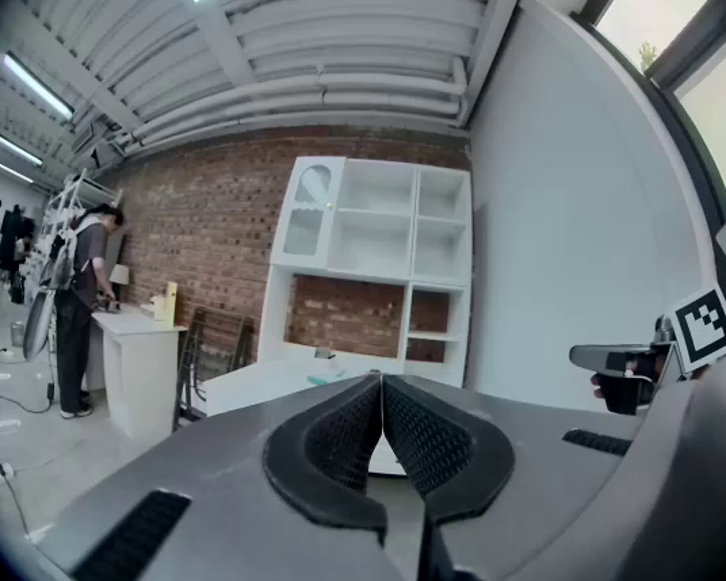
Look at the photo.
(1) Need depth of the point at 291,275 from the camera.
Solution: 1254 millimetres.
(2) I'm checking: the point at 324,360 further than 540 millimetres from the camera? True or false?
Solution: True.
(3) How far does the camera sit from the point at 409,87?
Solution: 966 millimetres.
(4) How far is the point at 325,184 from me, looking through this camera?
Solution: 1024 millimetres.
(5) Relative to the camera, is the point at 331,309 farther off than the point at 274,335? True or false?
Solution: True.
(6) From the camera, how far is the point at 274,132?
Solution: 1492 millimetres.
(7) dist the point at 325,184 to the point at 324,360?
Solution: 939 millimetres.
